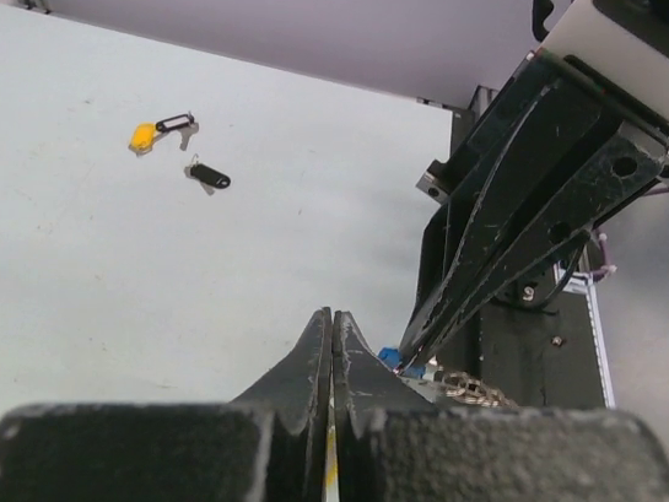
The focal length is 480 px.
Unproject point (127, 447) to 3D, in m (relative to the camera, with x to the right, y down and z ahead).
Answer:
(-0.014, 0.014, 0.033)

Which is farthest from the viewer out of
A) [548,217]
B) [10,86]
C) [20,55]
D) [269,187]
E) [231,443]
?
[20,55]

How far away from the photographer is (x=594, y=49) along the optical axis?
0.17 m

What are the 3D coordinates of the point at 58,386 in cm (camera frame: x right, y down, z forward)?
(-22.5, 11.0, 38.6)

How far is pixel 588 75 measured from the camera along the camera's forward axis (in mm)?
176

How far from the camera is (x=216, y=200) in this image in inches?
21.10

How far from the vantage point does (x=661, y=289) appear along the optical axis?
54.0 centimetres

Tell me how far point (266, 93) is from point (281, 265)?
303 millimetres

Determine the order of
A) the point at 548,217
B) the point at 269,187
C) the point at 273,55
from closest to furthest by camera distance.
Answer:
the point at 548,217 → the point at 269,187 → the point at 273,55

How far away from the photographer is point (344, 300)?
0.48m

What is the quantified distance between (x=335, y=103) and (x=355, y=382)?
641 mm

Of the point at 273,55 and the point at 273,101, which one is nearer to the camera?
the point at 273,101

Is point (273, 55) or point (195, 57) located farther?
point (273, 55)

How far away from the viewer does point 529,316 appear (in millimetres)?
488

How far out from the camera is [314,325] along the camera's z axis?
0.415 feet

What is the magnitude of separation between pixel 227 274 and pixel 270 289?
46mm

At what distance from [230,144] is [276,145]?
0.06 meters

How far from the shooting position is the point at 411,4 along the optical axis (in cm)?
68.4

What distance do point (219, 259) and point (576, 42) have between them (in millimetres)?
385

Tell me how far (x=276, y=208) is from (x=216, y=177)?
0.263 ft

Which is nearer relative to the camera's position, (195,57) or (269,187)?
(269,187)

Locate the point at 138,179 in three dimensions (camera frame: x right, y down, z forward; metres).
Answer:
(-0.221, -0.080, 0.540)

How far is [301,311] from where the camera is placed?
1.513 feet
